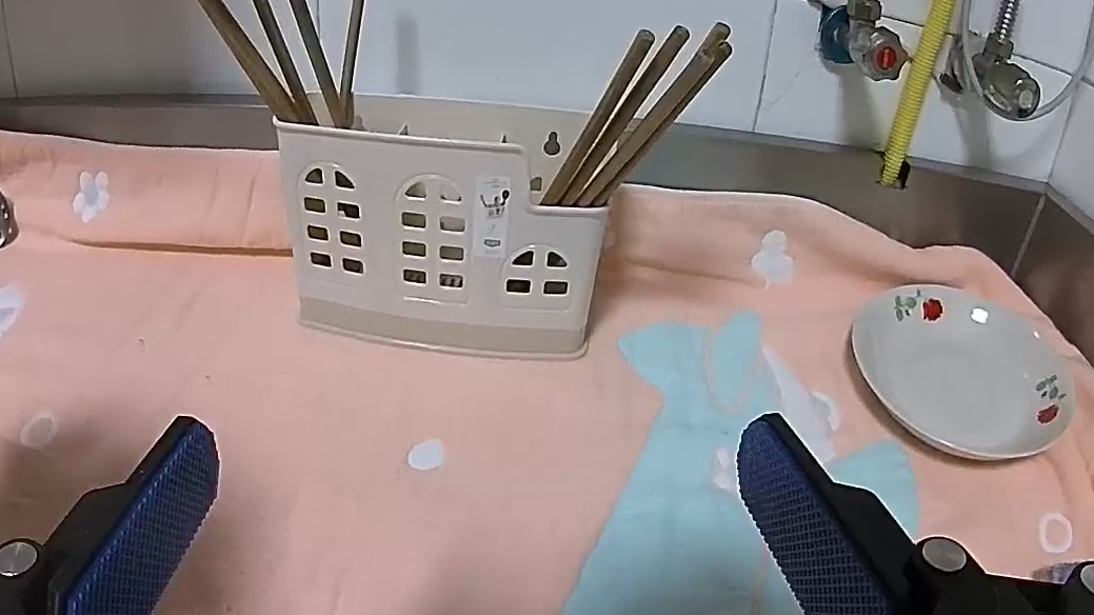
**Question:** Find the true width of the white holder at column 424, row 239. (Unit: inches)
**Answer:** 7.4in

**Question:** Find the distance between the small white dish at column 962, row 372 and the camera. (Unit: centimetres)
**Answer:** 36.3cm

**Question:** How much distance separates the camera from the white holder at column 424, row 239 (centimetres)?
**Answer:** 36.9cm

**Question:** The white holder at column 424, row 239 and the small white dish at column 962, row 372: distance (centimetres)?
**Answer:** 39.3cm

